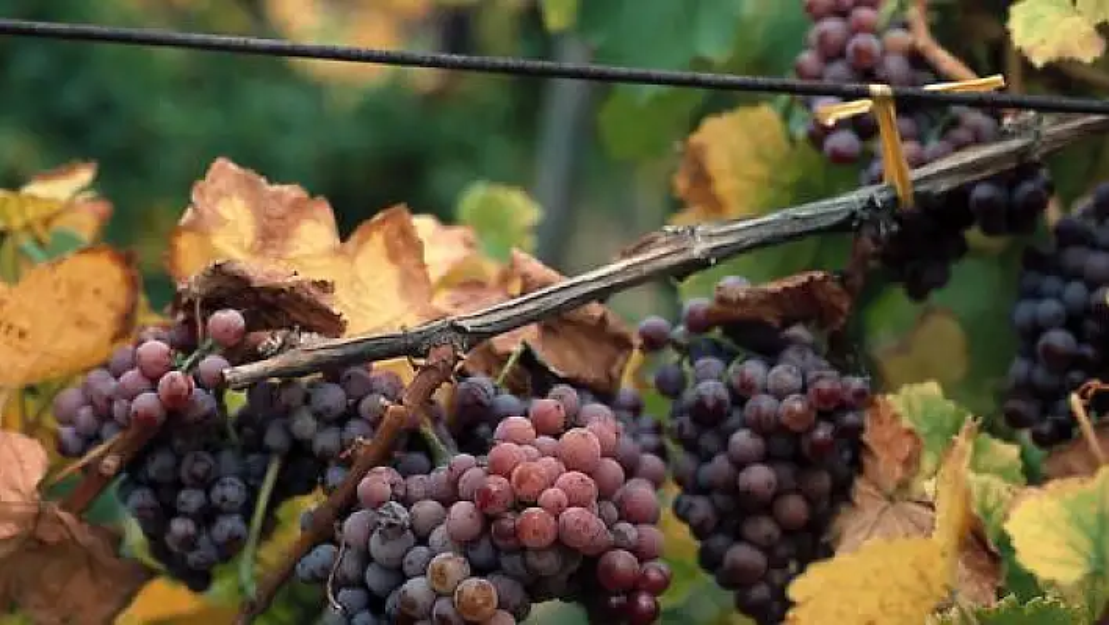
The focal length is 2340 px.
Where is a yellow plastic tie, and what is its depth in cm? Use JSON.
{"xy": [890, 126], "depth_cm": 93.3}
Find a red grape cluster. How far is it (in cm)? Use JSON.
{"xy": [185, 448], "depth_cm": 90.9}
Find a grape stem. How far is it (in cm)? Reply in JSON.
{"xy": [257, 527], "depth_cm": 91.3}
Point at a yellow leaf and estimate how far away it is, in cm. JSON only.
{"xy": [306, 246], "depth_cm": 96.6}
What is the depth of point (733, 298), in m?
0.94
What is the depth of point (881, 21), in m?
1.03
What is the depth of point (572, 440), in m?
0.84
